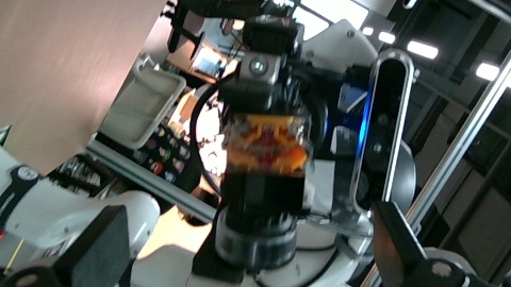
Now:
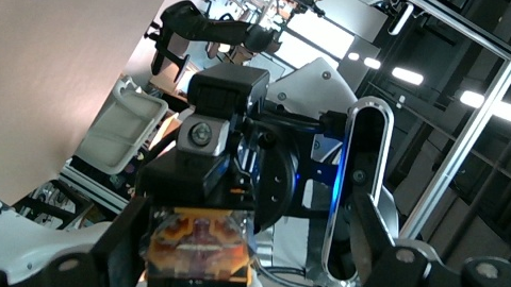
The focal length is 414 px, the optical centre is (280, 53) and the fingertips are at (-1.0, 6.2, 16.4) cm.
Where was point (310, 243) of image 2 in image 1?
[335, 190]
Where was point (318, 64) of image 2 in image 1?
[343, 24]
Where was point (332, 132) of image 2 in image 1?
[358, 82]
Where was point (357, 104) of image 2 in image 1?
[380, 56]
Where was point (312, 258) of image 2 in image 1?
[337, 204]
